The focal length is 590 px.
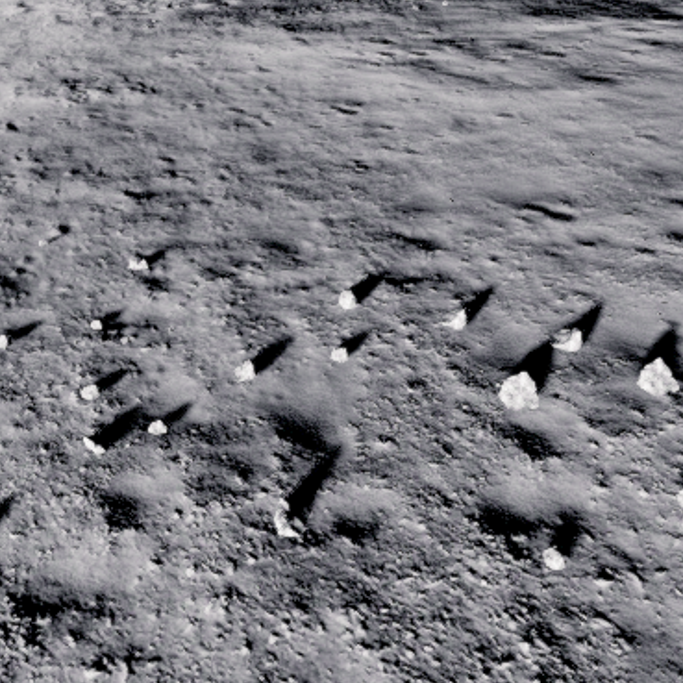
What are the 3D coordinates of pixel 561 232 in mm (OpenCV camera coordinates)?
(3299, -1603, 9073)

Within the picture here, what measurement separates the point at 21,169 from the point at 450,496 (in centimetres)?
1206

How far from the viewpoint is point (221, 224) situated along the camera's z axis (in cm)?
1020

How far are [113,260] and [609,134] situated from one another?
374 inches

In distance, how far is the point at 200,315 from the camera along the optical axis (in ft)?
26.8

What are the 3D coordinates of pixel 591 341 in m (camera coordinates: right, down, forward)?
(2.94, 0.03, 7.05)

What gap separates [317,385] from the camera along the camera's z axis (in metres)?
6.84

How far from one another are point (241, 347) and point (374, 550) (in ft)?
11.1

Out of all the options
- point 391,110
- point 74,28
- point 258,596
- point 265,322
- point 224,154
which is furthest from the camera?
point 74,28

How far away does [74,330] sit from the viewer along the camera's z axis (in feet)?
26.8

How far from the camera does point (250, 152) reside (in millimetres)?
12619

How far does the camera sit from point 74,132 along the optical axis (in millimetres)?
14519

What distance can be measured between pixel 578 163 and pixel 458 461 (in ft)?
24.2

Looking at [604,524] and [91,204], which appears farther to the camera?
[91,204]

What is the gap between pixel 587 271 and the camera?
8.21 meters

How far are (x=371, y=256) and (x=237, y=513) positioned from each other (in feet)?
15.6

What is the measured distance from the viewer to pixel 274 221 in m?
10.2

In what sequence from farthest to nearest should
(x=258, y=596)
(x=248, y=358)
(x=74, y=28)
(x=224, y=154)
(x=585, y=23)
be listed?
(x=74, y=28) > (x=585, y=23) > (x=224, y=154) > (x=248, y=358) > (x=258, y=596)

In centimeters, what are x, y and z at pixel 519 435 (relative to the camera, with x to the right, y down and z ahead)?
(180, 98, 600)

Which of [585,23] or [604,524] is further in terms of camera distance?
[585,23]

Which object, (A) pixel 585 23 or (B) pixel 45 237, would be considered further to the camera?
(A) pixel 585 23

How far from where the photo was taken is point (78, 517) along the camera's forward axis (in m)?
5.64

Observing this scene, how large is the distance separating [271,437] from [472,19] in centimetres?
1848
